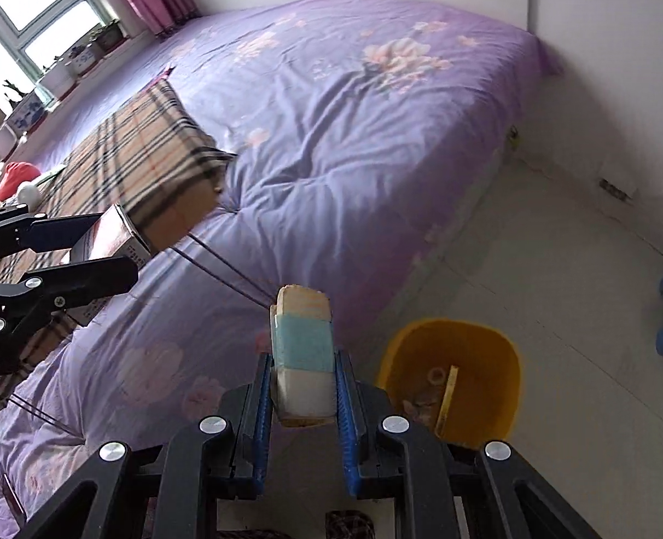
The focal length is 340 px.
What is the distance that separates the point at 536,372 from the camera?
28.93 inches

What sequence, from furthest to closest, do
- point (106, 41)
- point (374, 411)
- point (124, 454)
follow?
point (106, 41), point (374, 411), point (124, 454)

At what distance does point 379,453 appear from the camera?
0.073 metres

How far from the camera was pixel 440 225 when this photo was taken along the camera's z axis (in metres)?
0.569

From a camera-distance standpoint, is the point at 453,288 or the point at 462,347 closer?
the point at 462,347

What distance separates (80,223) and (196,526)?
0.549 feet

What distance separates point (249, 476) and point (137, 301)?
0.572m

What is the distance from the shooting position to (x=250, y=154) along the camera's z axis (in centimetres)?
65.3

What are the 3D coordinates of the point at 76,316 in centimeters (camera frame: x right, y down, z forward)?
(-11.7, 2.1, 12.2)

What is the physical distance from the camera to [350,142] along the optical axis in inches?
22.42

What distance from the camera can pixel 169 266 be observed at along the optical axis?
21.57 inches

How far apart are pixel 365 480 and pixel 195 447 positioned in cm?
4.0

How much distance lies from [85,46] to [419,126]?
195.9 cm

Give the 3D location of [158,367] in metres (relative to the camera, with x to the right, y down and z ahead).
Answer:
(-0.257, 0.147, 0.441)

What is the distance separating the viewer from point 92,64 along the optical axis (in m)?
1.296

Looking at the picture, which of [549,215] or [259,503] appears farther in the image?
[549,215]

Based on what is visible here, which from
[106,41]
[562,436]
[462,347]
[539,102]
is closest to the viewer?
[462,347]

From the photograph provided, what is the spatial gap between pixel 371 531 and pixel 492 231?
34.70 inches

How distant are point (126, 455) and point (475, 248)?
3.298ft

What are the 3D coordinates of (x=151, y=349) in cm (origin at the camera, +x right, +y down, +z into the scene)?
(-28.0, 12.5, 46.4)

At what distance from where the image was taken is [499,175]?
1.038m

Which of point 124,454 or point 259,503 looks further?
point 259,503

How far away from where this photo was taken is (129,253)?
129 millimetres
